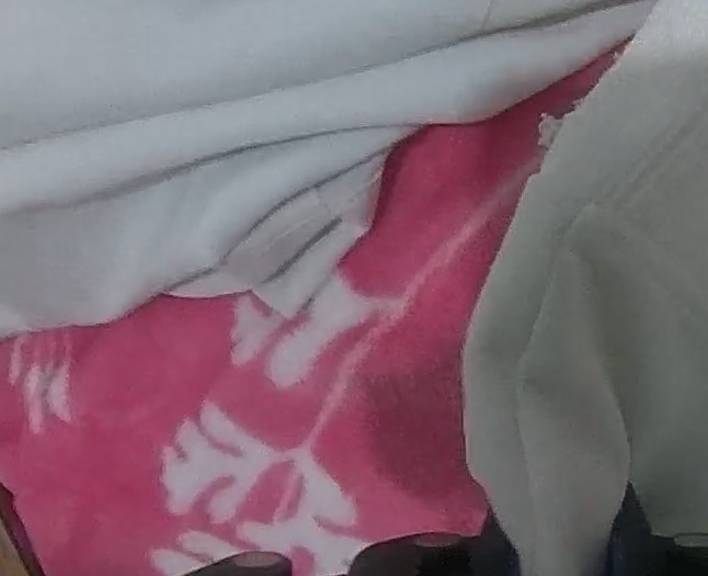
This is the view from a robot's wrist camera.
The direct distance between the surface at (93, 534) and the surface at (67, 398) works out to 4.6cm.
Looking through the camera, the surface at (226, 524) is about 22.4cm away.
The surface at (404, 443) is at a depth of 19.2cm.
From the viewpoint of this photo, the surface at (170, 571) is 23.8cm away.
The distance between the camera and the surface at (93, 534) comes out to 26.1cm.
